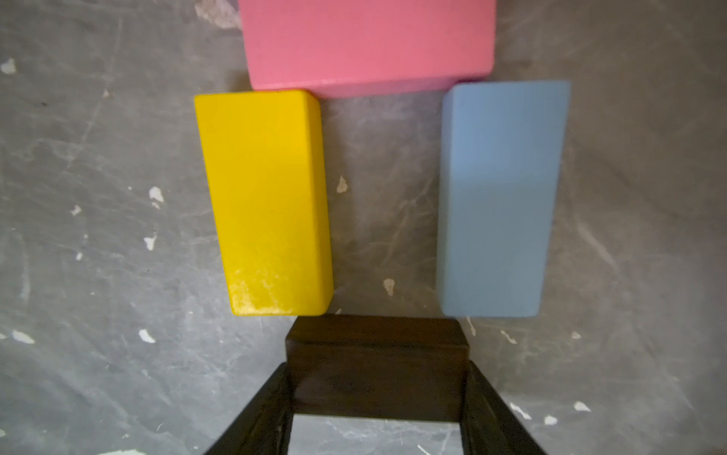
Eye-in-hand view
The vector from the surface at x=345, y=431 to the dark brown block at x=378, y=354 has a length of 5.5 cm.
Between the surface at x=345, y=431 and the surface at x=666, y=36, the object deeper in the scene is the surface at x=345, y=431.
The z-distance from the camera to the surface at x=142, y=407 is 11.1 cm.
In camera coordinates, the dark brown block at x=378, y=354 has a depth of 8.0 cm.
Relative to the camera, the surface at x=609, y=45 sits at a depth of 7.2 cm.
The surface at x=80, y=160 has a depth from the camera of 8.6 cm.
